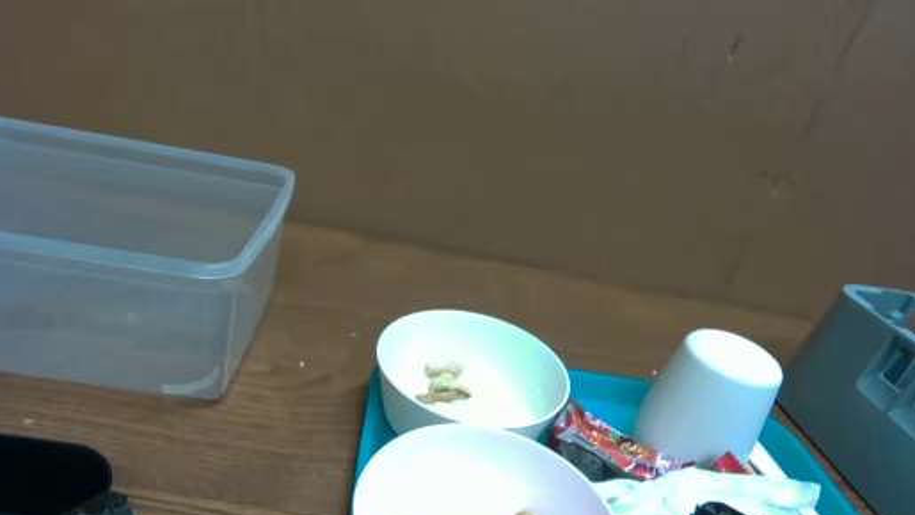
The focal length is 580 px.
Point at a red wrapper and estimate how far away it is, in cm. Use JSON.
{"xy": [596, 446], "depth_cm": 34.0}
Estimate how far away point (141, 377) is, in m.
0.342
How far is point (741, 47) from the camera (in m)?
0.509
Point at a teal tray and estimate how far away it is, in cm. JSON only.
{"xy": [612, 393], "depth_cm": 42.6}
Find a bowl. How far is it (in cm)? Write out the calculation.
Pixel: (516, 379)
Edges: (381, 370), (568, 377)
Span in the image = √((568 - 381)² + (377 - 370)²) = 187 px
Physical span ≈ 11.7 cm
Distance = focal length · physical span / span in the image = 580 · 11.7 / 187 = 36.3 cm
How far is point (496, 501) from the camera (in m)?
0.300
